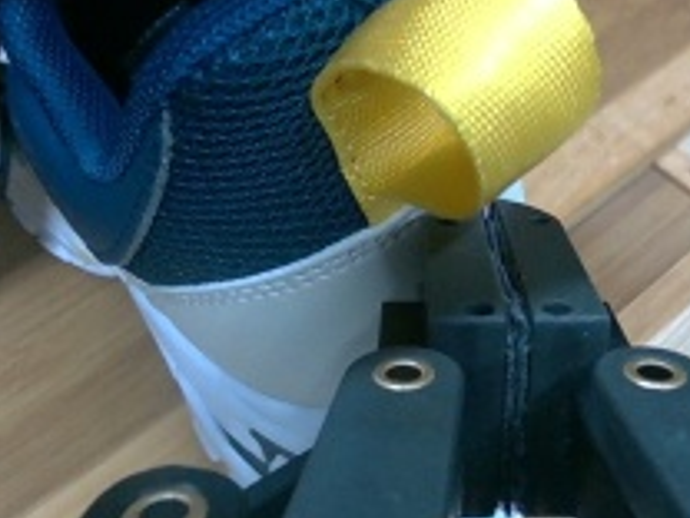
What distance separates pixel (x=31, y=383) from pixel (x=542, y=327)?
(A) 74 mm
(B) 436 mm
(C) 242 mm
(D) 134 mm
Answer: D
Of pixel (x=688, y=51) and pixel (x=31, y=383), which lies nearer to the camera?
(A) pixel (x=688, y=51)
(B) pixel (x=31, y=383)
Answer: B
At what distance from the camera does pixel (x=641, y=376) appear?
(A) 77 mm
(B) 337 mm
(C) 161 mm
Answer: A
Which is the more faraway one, pixel (x=276, y=396) or pixel (x=542, y=327)?
(A) pixel (x=542, y=327)
(B) pixel (x=276, y=396)
Answer: B
